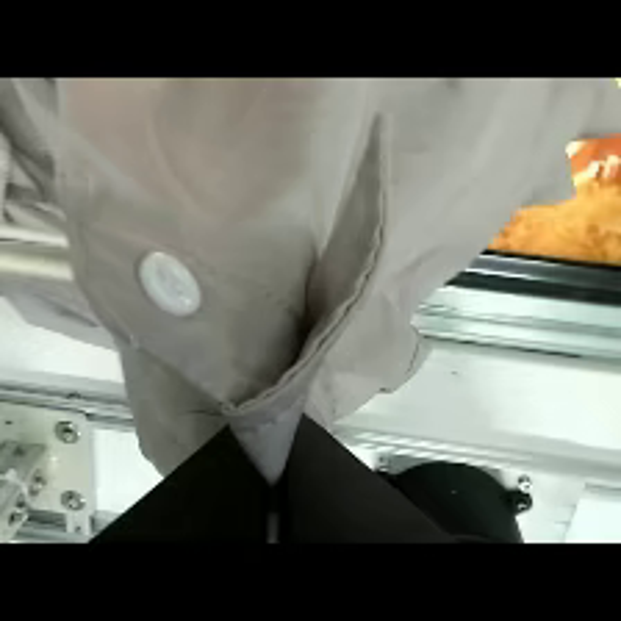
Q: distance between pixel column 367, row 456 and pixel column 331, row 505? [cm] Return JSON. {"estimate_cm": 39.1}
Tell me whether pixel column 331, row 505 is closer to the camera than pixel column 536, row 475. Return JSON. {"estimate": true}
please estimate depth for pixel column 140, row 464
[cm] Return JSON. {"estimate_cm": 51.6}
As seen in the photo, which lies farther from the camera: pixel column 575, row 292 or pixel column 367, row 456? Return JSON. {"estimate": "pixel column 367, row 456"}
pixel column 605, row 397 further than 94 cm from cam
Return JSON. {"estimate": false}
Find the distance between pixel column 619, row 422 and the camera. [cm] Return JSON. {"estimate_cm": 44.5}
